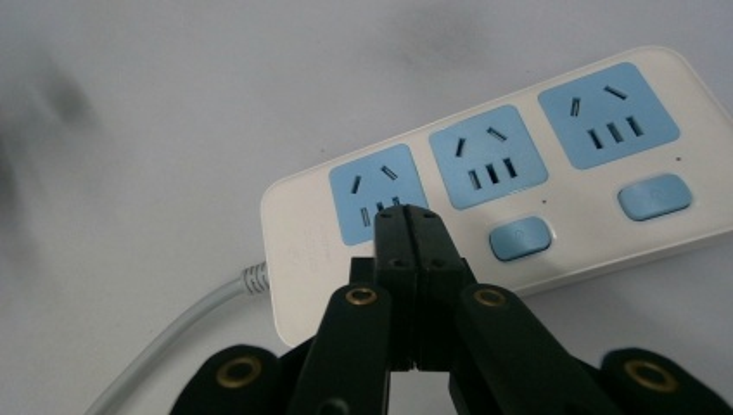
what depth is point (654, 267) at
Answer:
13cm.
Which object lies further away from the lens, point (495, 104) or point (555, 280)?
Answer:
Point (495, 104).
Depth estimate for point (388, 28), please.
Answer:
21cm.
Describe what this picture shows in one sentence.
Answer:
A black gripper is in front of a white power strip with three blue socket panels and two blue switches, lying on a plain light grey surface with its cable leading off to the lower left.
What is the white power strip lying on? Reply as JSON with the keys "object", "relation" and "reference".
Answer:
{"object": "white power strip", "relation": "on", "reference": "plain light grey surface"}
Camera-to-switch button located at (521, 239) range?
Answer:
12cm.
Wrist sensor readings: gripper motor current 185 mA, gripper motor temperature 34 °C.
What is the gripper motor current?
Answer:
The gripper motor current is 185 mA.
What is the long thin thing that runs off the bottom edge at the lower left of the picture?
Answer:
It is a grey power cable.
